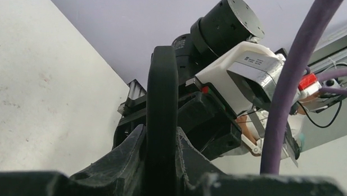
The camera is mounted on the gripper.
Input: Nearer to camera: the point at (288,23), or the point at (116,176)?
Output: Of the point at (116,176) and the point at (288,23), the one nearer the lens is the point at (116,176).
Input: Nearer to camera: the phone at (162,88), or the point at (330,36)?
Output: Of the point at (330,36) and the phone at (162,88), the one nearer the lens is the phone at (162,88).
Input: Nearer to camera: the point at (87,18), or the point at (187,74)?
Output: Of the point at (187,74) and the point at (87,18), the one nearer the lens is the point at (187,74).
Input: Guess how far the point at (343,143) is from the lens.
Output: The point at (343,143) lies at roughly 235.0 centimeters from the camera.
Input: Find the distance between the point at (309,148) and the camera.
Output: The point at (309,148) appears at a camera distance of 247.4 centimeters.
